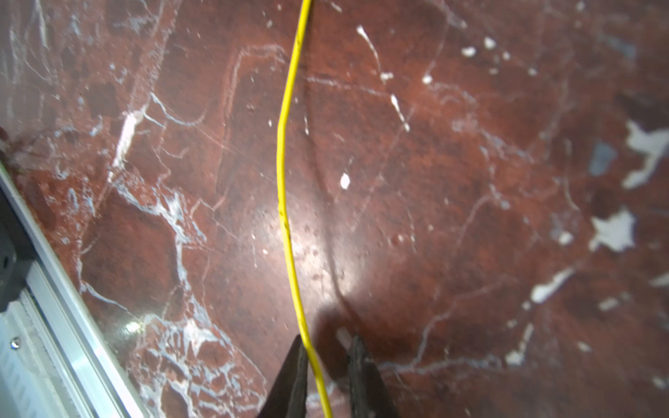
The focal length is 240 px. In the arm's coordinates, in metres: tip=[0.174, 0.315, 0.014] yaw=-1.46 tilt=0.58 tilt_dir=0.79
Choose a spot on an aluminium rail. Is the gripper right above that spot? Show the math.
Aluminium rail: at (54, 289)
Going straight down, the gripper lands at: (329, 336)
Offset right in the image ≈ -0.221 m
Offset up in the image ≈ -0.008 m (measured in the arm's xy plane; from this camera angle, the point appears above the landing spot)
Image right, in the arm's axes = (cos(yaw), sin(yaw)) = (cos(-1.46), sin(-1.46)) = (0.111, -0.994)
Image up, in the arm's axes = (-sin(yaw), cos(yaw)) = (0.994, 0.111)
Move = offset right * image right + offset up * image up = -0.221 * (0.111, -0.994) + (-0.008) * (0.994, 0.111) = (-0.032, 0.219) m
Goal = tip + move = (0.174, 0.315) + (-0.032, 0.219) = (0.142, 0.534) m
Distance to move = sqrt((-0.032)^2 + 0.219^2) = 0.221 m
Lined up (within 0.02 m)? 0.221 >= 0.02, so no
